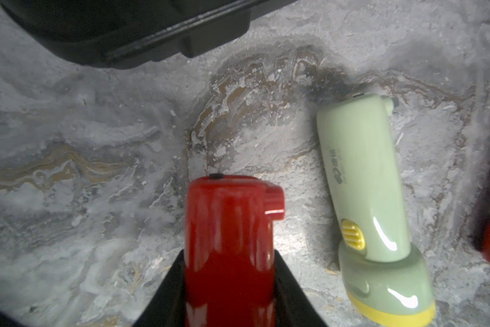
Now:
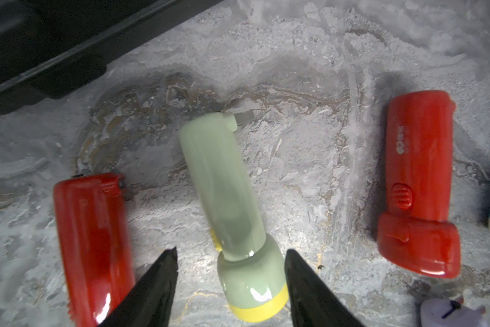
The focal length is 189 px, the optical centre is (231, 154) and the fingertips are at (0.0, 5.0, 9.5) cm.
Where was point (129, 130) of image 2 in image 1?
[251, 105]
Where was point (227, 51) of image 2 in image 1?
[363, 28]
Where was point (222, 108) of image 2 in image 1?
[349, 92]
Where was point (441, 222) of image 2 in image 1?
out of view
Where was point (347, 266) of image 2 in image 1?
[446, 272]
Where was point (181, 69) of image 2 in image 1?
[313, 42]
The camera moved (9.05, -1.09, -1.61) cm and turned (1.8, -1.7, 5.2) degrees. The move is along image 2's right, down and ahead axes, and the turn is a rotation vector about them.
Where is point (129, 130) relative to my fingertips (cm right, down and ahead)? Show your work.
Same point in image 1: (251, 105)
Lens distortion: small
With the camera's turn undone = (251, 105) rotated by (-1.8, 1.7, -5.2) degrees = (252, 109)
Shift in x = 252 - 129 = 123 px
Pixels from centre = 252 - 231 = 21 px
Depth = (focal length × move right - pixels from centre × move ahead) / shift = (189 × 9.05 - 21 × (-1.61)) / 123 = (1710.45 - (-33.81)) / 123 = 1744.26 / 123 = 14.2 cm
Right of the camera ≈ -7.7 cm
Down from the camera ≈ -1.6 cm
From the fingertips = (right, down, depth) - fingertips = (-7.7, -1.6, 14.2) - (0.0, 5.0, 9.5) = (-7.7, -6.6, 4.7) cm
Between the fingers? no
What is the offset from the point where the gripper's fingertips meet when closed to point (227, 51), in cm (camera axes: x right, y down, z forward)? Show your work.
Same point in image 1: (363, 28)
Lens distortion: small
With the camera's turn undone = (363, 28) rotated by (-1.8, 1.7, -5.2) degrees = (357, 22)
Shift in x = 357 - 227 = 130 px
Pixels from centre = 357 - 231 = 126 px
Depth = (focal length × move right - pixels from centre × move ahead) / shift = (189 × 9.05 - 126 × (-1.61)) / 130 = (1710.45 - (-202.86)) / 130 = 1913.31 / 130 = 14.7 cm
Right of the camera ≈ -0.2 cm
Down from the camera ≈ -7.4 cm
From the fingertips = (right, down, depth) - fingertips = (-0.2, -7.4, 14.7) - (0.0, 5.0, 9.5) = (-0.2, -12.4, 5.2) cm
Between the fingers? no
